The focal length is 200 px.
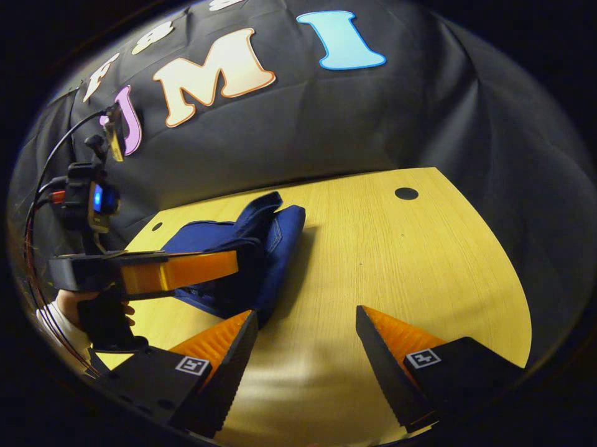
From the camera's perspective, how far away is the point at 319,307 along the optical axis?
0.25 meters

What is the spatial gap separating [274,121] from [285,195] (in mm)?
213

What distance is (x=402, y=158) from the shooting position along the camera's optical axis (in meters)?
0.47

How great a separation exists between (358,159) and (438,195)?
0.22m

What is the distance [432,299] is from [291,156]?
1.498 feet

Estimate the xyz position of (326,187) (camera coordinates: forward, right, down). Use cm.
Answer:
(50.1, 6.9, -10.4)

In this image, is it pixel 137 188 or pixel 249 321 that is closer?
pixel 249 321

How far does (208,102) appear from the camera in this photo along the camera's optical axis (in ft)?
1.28

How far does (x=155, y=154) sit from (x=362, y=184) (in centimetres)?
60.4

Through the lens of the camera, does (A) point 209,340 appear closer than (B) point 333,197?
Yes

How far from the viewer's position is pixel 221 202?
23.35 inches

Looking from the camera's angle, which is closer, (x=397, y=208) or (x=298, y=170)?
(x=397, y=208)

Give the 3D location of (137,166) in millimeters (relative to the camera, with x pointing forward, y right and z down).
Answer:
(505, -536, -236)

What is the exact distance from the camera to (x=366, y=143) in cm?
45.0

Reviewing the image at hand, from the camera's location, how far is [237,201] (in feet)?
1.85

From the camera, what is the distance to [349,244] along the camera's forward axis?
33.3 centimetres

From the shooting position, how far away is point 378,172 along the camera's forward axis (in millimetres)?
503
